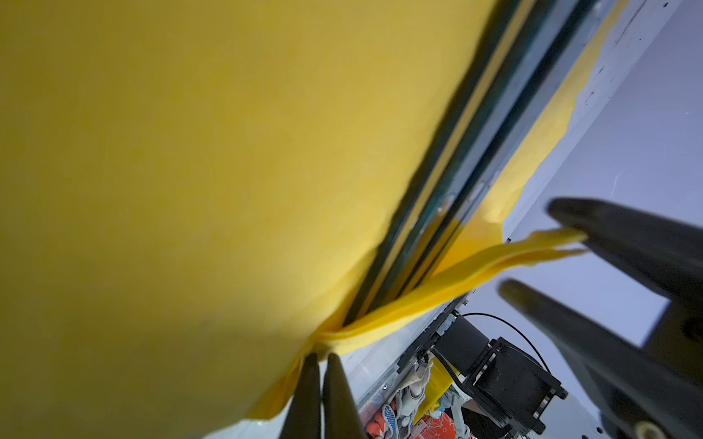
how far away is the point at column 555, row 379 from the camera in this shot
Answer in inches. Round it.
The depth is 15 inches.
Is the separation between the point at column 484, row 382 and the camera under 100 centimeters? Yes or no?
Yes
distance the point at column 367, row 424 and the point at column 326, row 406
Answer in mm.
Around 711 millimeters, point to point.
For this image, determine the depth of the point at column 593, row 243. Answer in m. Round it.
It's roughly 0.08 meters from the lens.
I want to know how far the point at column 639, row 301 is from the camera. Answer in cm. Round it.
Maybe 55 centimeters.
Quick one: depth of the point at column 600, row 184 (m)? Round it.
The depth is 0.54 meters.
